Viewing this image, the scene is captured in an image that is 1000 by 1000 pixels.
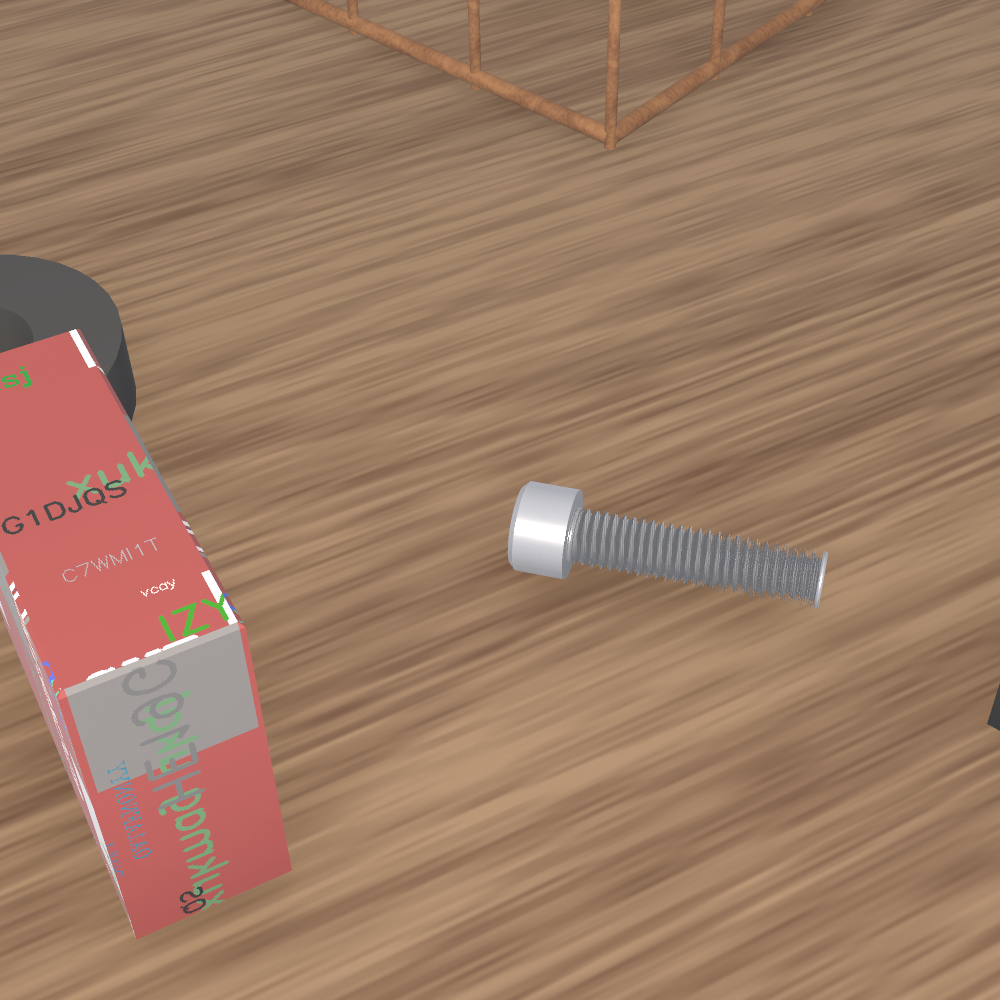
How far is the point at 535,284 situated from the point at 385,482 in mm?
78

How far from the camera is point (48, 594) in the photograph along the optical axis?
24.7 centimetres

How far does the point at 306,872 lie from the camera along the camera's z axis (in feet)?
0.95

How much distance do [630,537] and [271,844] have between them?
3.76 inches

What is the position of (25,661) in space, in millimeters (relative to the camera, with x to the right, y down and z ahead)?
(-86, 29, 299)

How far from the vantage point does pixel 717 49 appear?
471mm

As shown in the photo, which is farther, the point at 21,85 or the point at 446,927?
the point at 21,85

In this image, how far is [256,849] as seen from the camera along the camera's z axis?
0.917ft

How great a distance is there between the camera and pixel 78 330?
0.29 meters

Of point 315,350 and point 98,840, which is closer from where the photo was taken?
point 98,840

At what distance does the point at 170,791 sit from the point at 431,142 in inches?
9.75

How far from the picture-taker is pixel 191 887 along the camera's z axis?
0.28m

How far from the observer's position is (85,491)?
0.26m

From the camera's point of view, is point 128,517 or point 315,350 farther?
point 315,350

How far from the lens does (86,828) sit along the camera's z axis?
0.30 metres

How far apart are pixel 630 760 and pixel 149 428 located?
14.0cm

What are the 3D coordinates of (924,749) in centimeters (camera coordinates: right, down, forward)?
(7.9, 4.7, 30.6)
